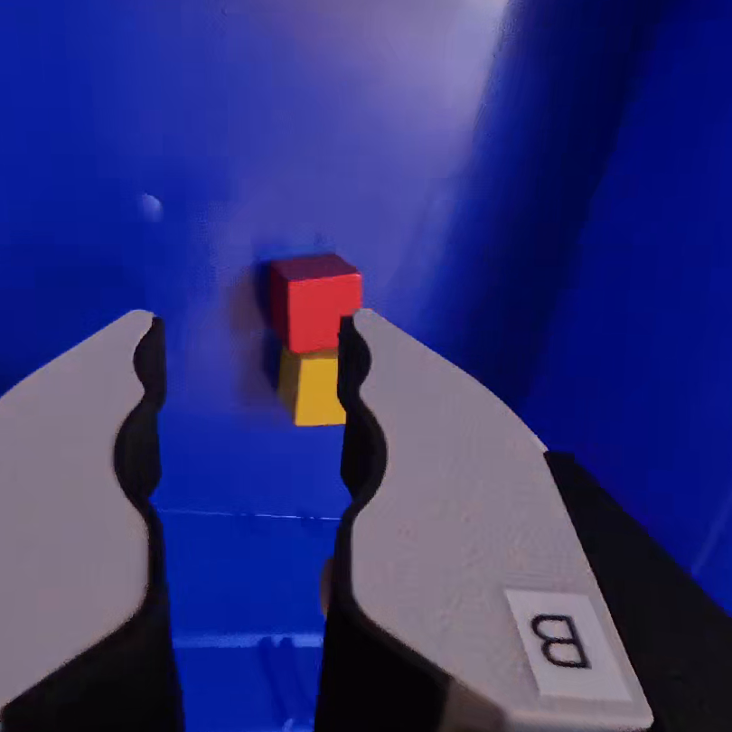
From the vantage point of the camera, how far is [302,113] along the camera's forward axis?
0.619ft

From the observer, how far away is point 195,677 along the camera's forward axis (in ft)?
0.56

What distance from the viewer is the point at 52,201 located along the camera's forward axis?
174 millimetres

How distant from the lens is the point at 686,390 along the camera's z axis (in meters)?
0.20

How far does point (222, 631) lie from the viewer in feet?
0.61

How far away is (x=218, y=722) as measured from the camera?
0.534 feet
